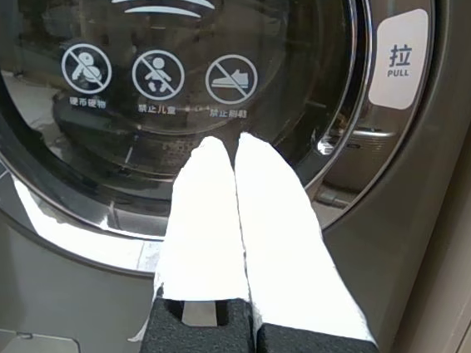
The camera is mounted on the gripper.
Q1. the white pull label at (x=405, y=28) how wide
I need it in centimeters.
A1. approximately 4.9cm

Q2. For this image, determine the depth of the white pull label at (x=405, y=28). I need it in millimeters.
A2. approximately 508mm

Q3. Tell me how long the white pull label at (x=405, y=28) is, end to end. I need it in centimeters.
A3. approximately 9.4cm

